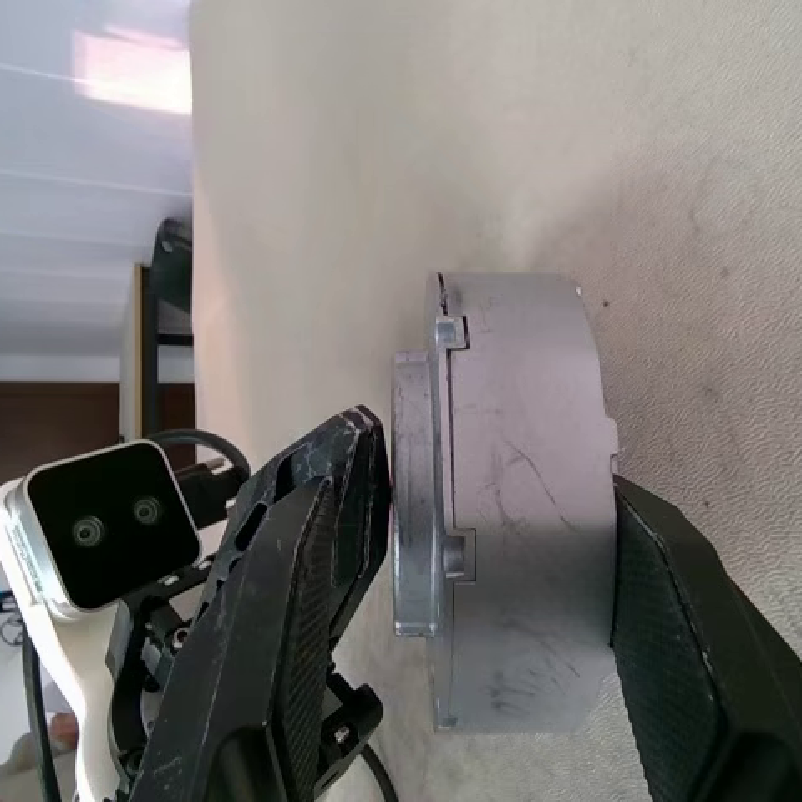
1. How wide is the motor housing at <530, 503> from the gripper's point of view, in inches?
1.2 inches
2. how long the motor housing at <530, 503> in real life
Use inches.
2.6 inches
3. what depth is the motor housing at <530, 503> at
Use inches.
3.2 inches
